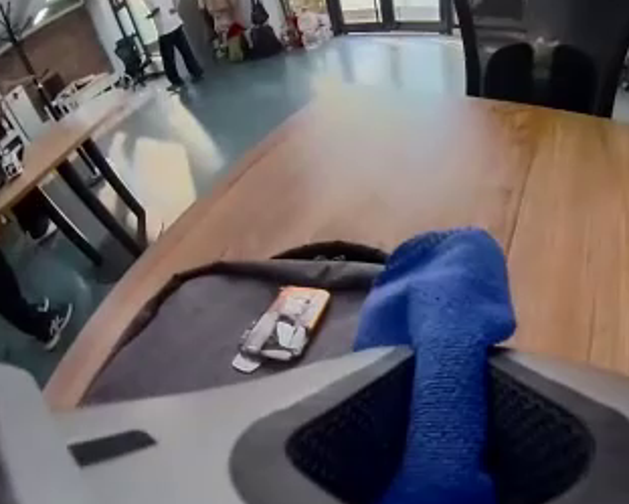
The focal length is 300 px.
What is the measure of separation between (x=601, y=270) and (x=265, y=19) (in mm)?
4922

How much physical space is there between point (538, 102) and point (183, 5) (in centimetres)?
555.1

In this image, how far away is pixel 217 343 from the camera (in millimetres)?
219

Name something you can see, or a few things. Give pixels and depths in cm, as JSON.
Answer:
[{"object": "small orange-and-grey tag", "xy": [282, 322], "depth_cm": 21.8}]

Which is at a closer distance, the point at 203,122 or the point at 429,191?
the point at 429,191

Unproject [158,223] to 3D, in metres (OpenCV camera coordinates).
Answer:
(-1.019, -0.155, 2.072)

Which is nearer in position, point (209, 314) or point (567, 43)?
point (209, 314)

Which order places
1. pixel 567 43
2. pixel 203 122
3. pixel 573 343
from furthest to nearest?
1. pixel 203 122
2. pixel 567 43
3. pixel 573 343

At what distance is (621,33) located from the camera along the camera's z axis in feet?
1.195

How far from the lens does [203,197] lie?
52.3 centimetres

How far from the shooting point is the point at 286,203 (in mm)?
440

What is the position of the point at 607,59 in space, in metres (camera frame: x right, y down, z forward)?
(0.708, -0.489, 0.428)

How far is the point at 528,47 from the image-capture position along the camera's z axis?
1.779ft

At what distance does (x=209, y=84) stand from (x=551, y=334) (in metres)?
4.535

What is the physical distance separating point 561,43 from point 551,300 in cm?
74.6

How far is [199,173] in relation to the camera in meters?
2.335

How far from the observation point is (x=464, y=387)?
90 mm

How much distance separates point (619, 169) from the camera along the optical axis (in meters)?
0.258
